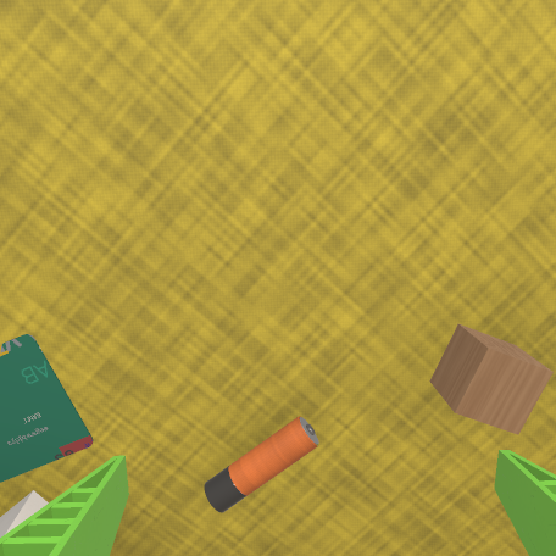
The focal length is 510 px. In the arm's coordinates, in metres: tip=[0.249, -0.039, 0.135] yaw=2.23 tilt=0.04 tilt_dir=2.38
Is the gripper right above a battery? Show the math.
Battery: pixel (261, 465)
Going straight down, the gripper lands at: (290, 356)
Offset right in the image ≈ -0.013 m
Offset up in the image ≈ -0.041 m
Image right, in the arm's axes = (cos(yaw), sin(yaw)) = (cos(2.23), sin(2.23)) = (-0.612, 0.790)
Image up, in the arm's axes = (-sin(yaw), cos(yaw)) = (-0.790, -0.612)
Move = offset right * image right + offset up * image up = -0.013 * (-0.612, 0.790) + (-0.041) * (-0.790, -0.612) = (0.040, 0.015) m
Target = tip + move = (0.249, -0.039) + (0.040, 0.015) = (0.289, -0.024) m
Distance to move = sqrt(0.040^2 + 0.015^2) = 0.043 m
Lined up (within 0.02 m)? 0.043 >= 0.02, so no
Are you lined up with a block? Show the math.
Block: pixel (489, 379)
Going straight down, the gripper lands at: (290, 356)
Offset right in the image ≈ 0.070 m
Offset up in the image ≈ 0.001 m
Image right, in the arm's axes = (cos(yaw), sin(yaw)) = (cos(2.23), sin(2.23)) = (-0.612, 0.790)
Image up, in the arm's axes = (-sin(yaw), cos(yaw)) = (-0.790, -0.612)
Move = offset right * image right + offset up * image up = 0.070 * (-0.612, 0.790) + 0.001 * (-0.790, -0.612) = (-0.044, 0.055) m
Target = tip + move = (0.249, -0.039) + (-0.044, 0.055) = (0.205, 0.016) m
Distance to move = sqrt((-0.044)^2 + 0.055^2) = 0.070 m
Lined up (within 0.02 m)? 0.070 >= 0.02, so no
